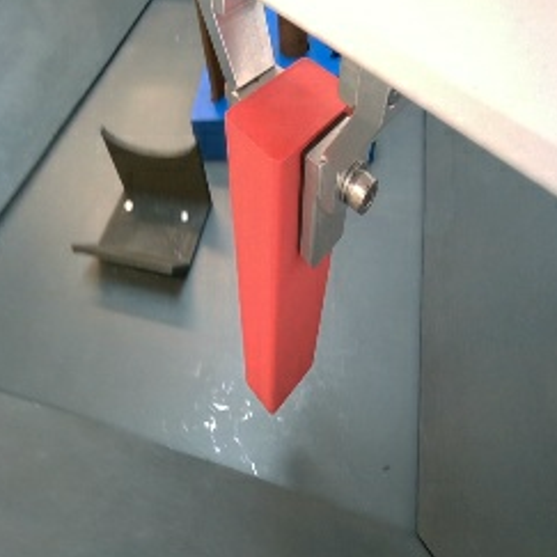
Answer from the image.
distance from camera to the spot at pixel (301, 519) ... 10.4 inches
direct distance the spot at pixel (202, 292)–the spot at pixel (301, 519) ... 7.9 inches
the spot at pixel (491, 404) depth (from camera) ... 10.3 inches
